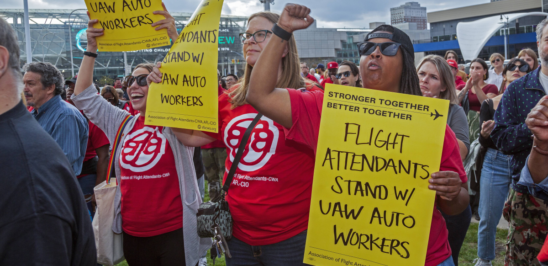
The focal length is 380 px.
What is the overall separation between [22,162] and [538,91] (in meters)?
2.84

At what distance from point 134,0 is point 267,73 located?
5.15 ft

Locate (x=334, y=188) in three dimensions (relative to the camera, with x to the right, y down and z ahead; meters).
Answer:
(0.26, 0.24, 1.63)

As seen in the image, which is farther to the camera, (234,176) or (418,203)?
(234,176)

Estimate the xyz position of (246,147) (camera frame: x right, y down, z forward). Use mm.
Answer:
(-158, 85, 2188)

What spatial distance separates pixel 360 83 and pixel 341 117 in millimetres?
4535

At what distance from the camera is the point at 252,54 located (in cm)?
228

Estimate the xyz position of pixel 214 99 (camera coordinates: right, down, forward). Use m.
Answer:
(-0.36, -0.20, 2.33)

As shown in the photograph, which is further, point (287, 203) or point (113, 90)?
point (113, 90)

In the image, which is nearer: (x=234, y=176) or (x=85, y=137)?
(x=234, y=176)

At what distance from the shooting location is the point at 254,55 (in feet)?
7.47

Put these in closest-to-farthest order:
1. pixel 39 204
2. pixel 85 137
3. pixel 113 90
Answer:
1. pixel 39 204
2. pixel 85 137
3. pixel 113 90

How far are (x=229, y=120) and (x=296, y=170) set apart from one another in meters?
0.52

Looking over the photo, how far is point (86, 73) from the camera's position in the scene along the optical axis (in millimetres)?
2869

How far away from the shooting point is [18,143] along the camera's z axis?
3.67 feet

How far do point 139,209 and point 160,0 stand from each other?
1.48 meters

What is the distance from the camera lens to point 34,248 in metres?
1.08

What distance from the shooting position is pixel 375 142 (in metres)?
1.62

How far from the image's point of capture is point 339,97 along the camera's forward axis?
163 cm

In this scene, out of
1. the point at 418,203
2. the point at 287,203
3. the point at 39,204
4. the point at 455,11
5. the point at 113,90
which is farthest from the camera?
the point at 455,11

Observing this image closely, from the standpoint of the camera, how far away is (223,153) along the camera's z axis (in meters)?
6.49

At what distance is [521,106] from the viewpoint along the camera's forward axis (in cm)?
259

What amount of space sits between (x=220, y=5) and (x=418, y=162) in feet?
4.75
